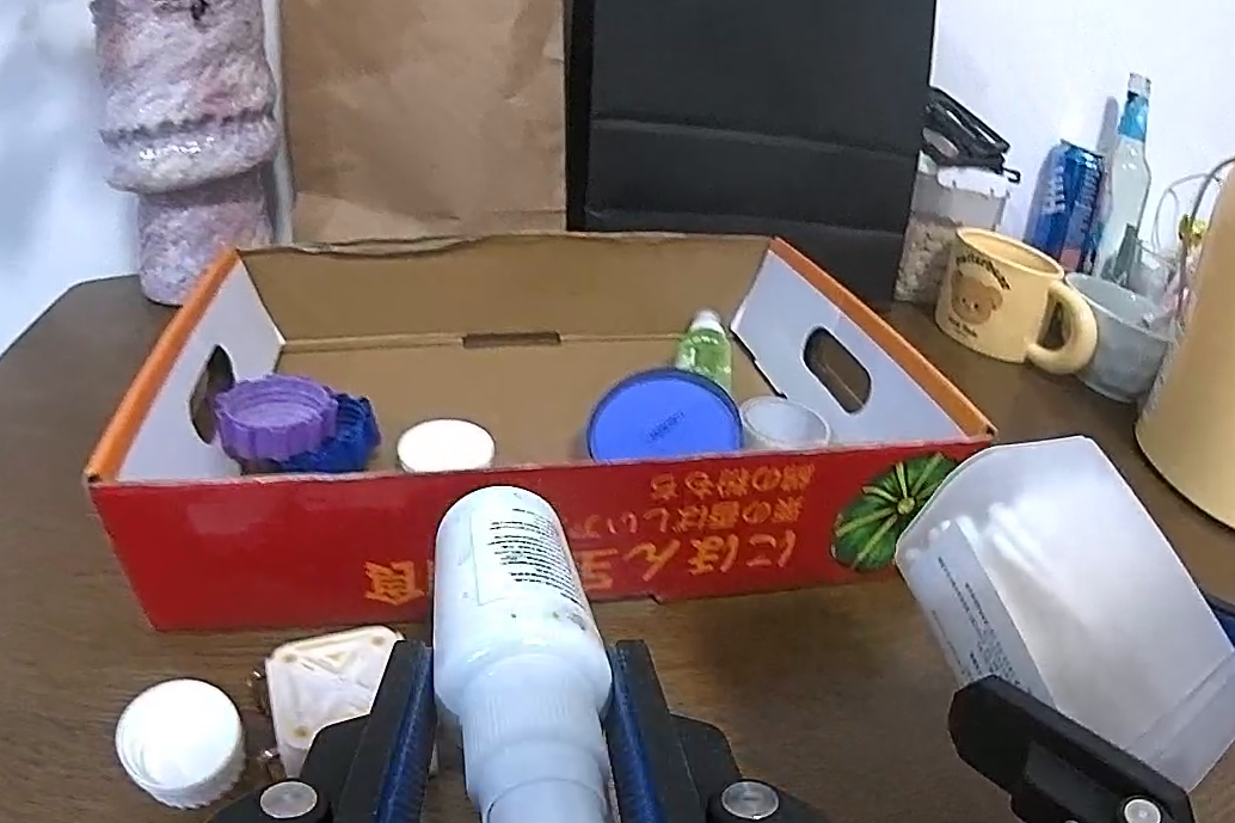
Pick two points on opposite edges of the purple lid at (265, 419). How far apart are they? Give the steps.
Actual size ≈ 5.1 cm
Opposite edges: (218, 428), (336, 406)
Size in the image = √((336 - 218)² + (428 - 406)²) = 120 px
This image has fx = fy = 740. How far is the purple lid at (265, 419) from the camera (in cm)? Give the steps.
Depth = focal length × actual size / size in the image = 740 × 5.1 / 120 = 31.4 cm
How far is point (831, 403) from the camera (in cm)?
34.7
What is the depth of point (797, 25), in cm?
40.3
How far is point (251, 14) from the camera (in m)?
0.402
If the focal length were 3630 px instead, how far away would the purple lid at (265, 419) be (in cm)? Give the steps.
Depth = focal length × actual size / size in the image = 3630 × 5.1 / 120 = 154.3 cm
